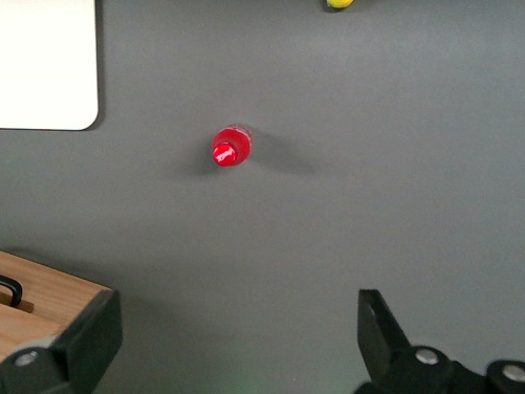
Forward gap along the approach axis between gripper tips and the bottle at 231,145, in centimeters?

31.7

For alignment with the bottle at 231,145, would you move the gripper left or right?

left

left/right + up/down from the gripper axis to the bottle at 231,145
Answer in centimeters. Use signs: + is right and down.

(-2.6, -2.8)

